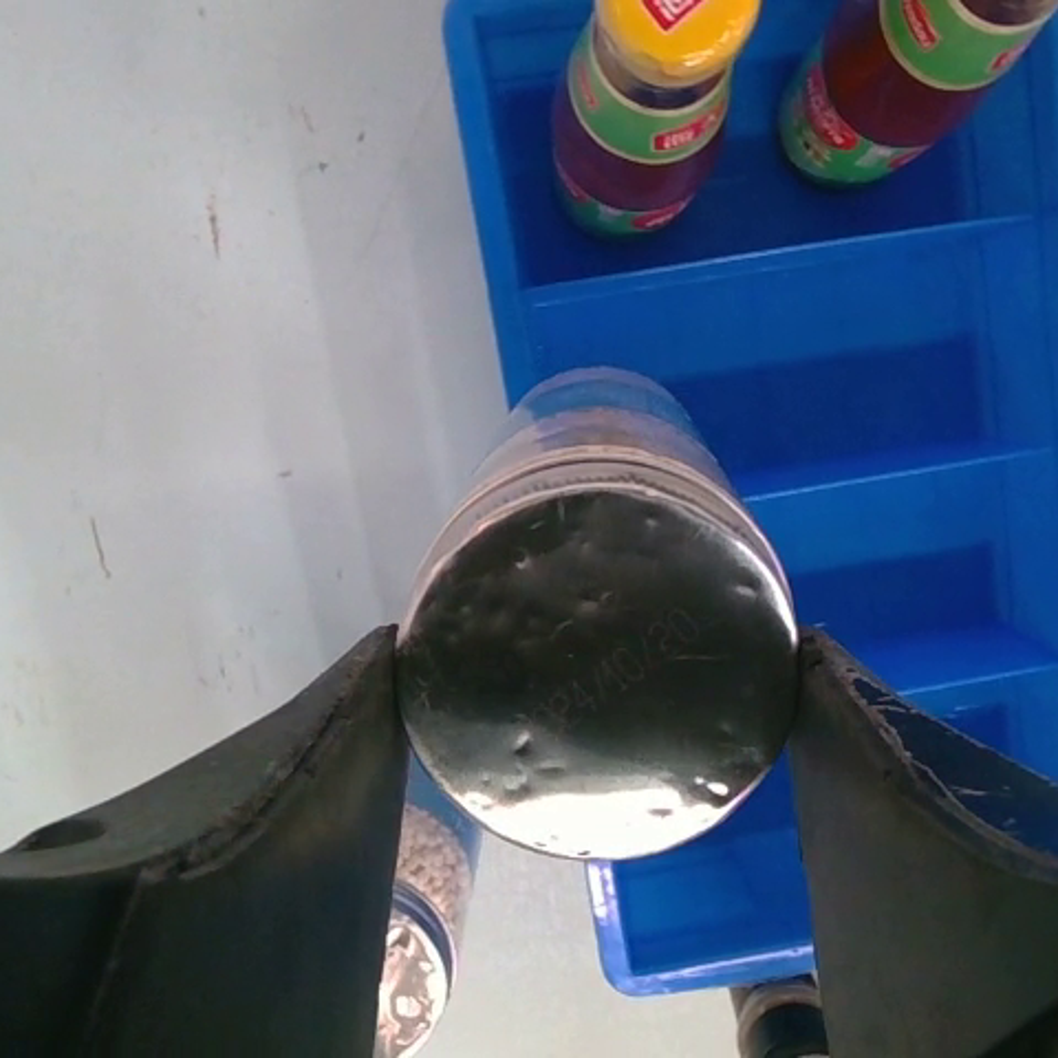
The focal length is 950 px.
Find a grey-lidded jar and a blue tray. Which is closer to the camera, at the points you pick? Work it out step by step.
Grey-lidded jar: pixel (598, 627), depth: about 12.7 cm
Blue tray: pixel (865, 325), depth: about 38.7 cm
Comparison: 12.7 < 38.7
Closer: grey-lidded jar
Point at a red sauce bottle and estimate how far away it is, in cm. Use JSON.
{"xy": [909, 56], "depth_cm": 24.6}
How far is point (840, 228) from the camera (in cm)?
37.8
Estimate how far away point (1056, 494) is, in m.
0.341
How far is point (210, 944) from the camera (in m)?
0.065
